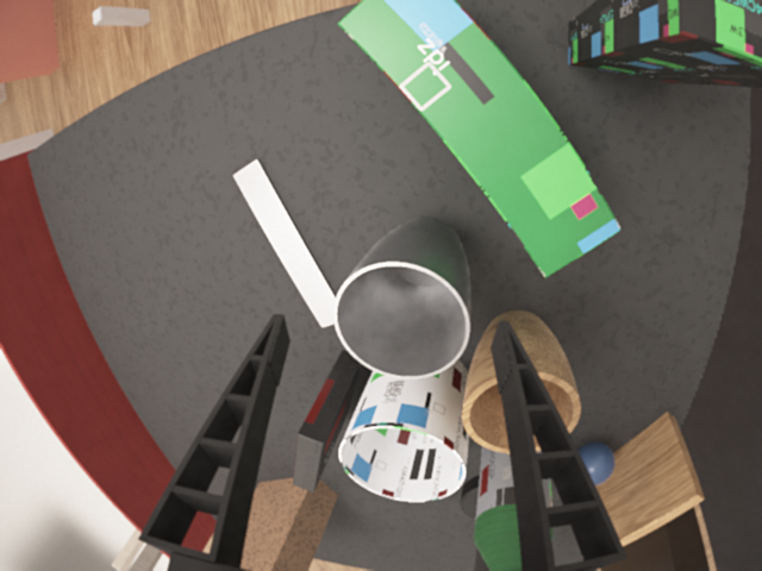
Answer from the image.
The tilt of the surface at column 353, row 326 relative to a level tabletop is 89°.
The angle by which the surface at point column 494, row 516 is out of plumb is 0°.
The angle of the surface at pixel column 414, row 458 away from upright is 1°.
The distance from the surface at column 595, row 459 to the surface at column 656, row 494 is 7 cm.
